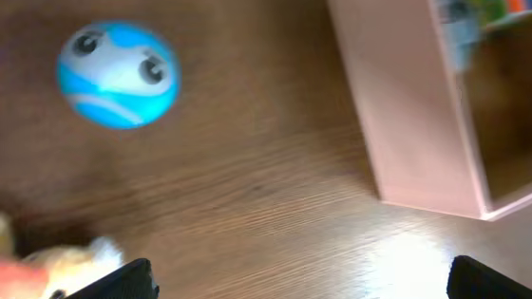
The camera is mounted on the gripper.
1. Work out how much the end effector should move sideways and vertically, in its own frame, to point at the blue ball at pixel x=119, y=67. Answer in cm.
9.3 cm left; 4.8 cm up
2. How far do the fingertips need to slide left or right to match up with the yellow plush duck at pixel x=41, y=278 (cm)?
12.8 cm left
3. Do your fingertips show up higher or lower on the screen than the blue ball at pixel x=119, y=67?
lower
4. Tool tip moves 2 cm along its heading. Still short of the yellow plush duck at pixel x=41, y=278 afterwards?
yes
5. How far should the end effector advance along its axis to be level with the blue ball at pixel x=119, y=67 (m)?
0.088 m
